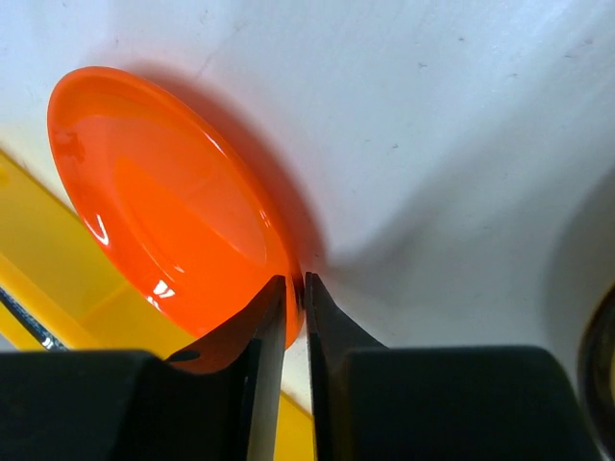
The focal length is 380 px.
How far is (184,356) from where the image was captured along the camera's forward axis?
0.234ft

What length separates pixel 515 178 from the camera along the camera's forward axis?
95mm

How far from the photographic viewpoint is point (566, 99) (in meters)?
0.080

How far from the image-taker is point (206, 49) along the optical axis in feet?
0.408

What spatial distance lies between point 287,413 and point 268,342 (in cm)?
16.2

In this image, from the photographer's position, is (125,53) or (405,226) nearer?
(405,226)

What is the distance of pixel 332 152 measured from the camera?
0.394 ft

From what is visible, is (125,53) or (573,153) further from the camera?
(125,53)

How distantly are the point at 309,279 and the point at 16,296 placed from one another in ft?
0.618

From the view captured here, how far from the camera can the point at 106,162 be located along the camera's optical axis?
188 mm

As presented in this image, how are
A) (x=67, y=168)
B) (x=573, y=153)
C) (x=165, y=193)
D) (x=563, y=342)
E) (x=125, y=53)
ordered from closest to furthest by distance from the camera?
(x=573, y=153), (x=563, y=342), (x=125, y=53), (x=165, y=193), (x=67, y=168)

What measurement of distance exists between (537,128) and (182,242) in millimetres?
159

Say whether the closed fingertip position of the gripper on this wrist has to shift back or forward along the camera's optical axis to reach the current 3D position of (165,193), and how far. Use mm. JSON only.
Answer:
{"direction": "forward", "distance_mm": 26}

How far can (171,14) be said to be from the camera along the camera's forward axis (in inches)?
4.88

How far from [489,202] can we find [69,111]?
7.01 inches

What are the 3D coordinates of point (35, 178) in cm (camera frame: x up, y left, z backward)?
(4.0, 19.6, -26.9)

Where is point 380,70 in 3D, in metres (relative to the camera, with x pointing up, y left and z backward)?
(0.042, -0.018, -0.098)

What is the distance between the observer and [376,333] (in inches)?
6.28

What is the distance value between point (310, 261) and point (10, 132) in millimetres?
235

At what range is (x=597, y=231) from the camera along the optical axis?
91 millimetres

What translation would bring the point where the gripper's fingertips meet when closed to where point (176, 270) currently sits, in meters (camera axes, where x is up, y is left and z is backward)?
(-0.001, 0.068, -0.060)

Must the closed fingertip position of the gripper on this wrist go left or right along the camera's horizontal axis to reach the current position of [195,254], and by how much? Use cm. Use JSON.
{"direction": "left", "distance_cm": 5.2}

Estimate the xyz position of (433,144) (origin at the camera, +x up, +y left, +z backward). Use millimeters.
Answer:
(24, -33, -101)

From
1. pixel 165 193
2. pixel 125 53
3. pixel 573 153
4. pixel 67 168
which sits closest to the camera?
pixel 573 153

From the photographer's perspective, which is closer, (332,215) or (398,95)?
(398,95)

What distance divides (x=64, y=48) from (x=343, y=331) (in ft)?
0.572

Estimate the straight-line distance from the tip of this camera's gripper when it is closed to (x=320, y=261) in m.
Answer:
0.013
